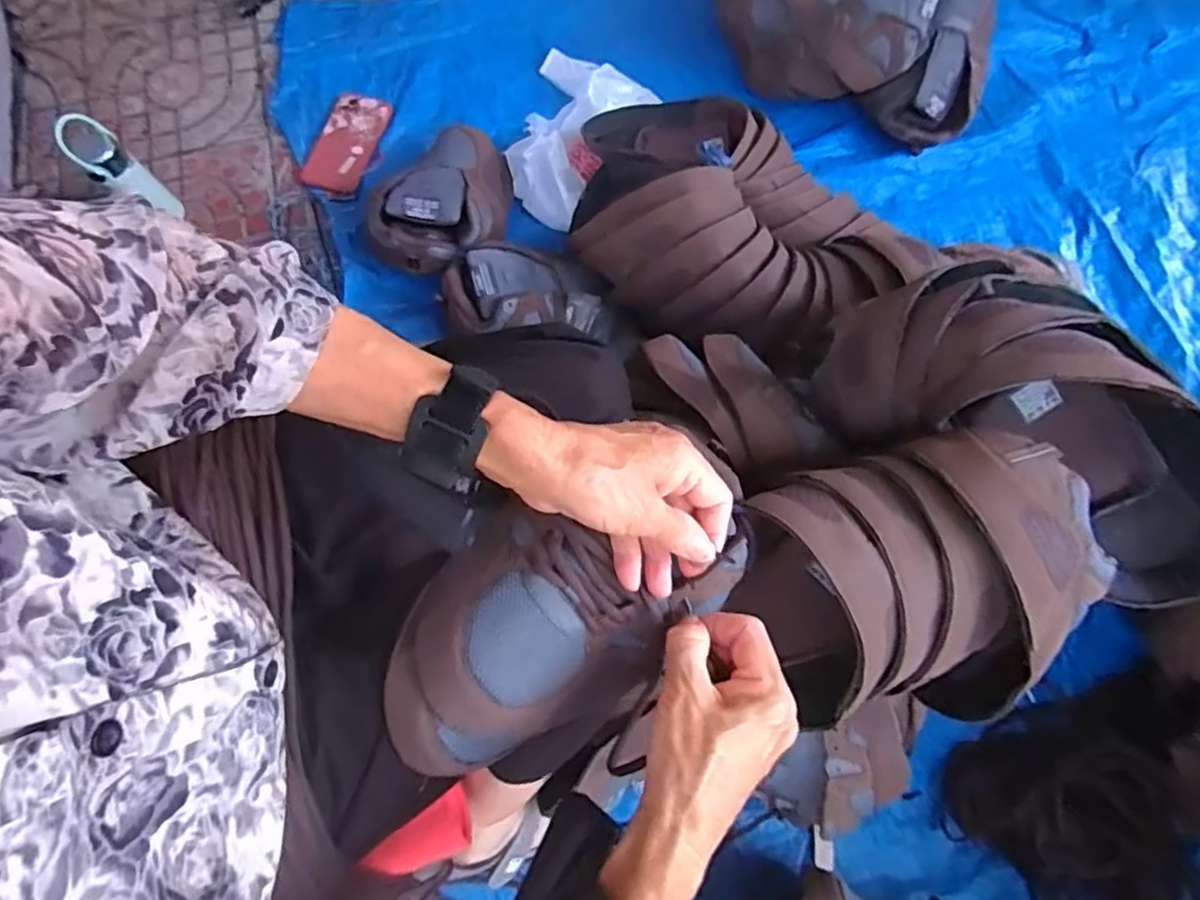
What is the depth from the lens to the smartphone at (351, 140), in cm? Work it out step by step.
Edges: (371, 98), (321, 192)
Physical size parallel to the image plane ~ 15.1 cm
Size in pixels = sqrt((371 - 321)**2 + (192 - 98)**2) = 106 px
Focal length ~ 660 px
Depth = focal length * physical size / size in pixels = 660 * 15.1 / 106 = 94.0 cm
